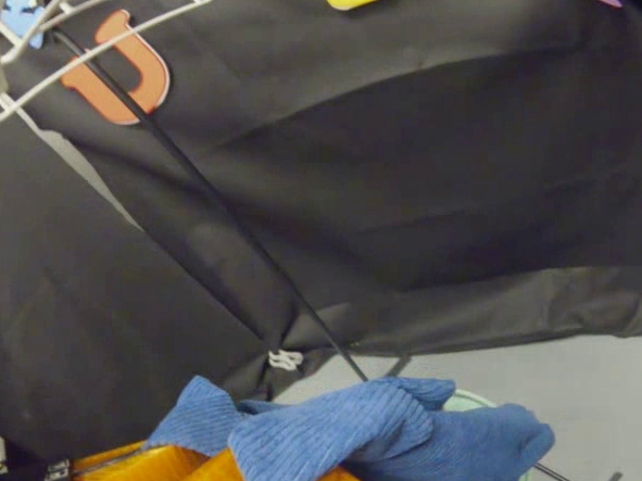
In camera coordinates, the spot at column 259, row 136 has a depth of 622 millimetres.
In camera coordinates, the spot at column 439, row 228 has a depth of 706 millimetres.
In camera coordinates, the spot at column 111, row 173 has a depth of 711 millimetres.
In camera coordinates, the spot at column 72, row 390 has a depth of 699 millimetres.
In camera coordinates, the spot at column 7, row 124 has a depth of 586 millimetres.
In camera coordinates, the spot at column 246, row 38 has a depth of 504 millimetres.
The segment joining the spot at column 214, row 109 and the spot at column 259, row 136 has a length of 105 millimetres.
